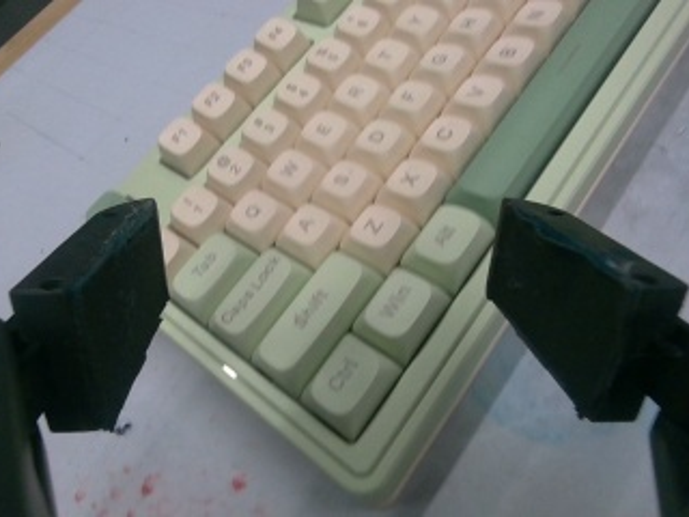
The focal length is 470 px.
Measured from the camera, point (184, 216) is 15.1 centimeters away.
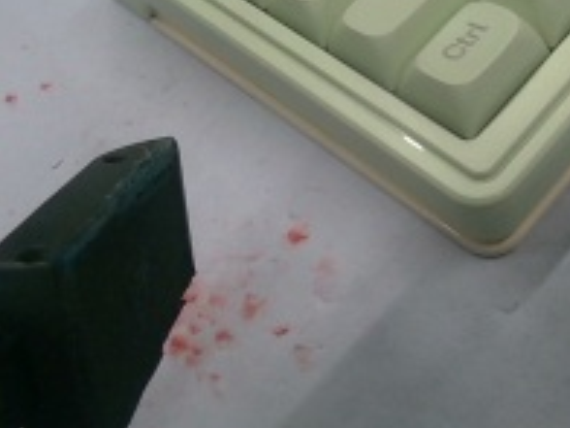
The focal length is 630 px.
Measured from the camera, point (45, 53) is 20.4 centimeters away.
